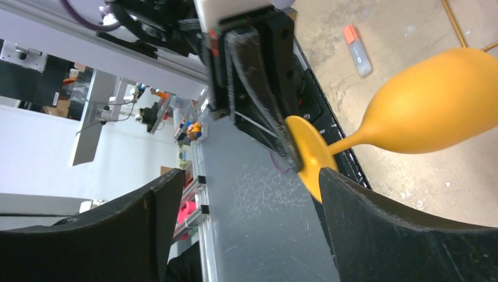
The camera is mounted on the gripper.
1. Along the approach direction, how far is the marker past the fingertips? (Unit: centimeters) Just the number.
35.3
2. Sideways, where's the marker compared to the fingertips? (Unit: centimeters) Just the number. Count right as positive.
19.5
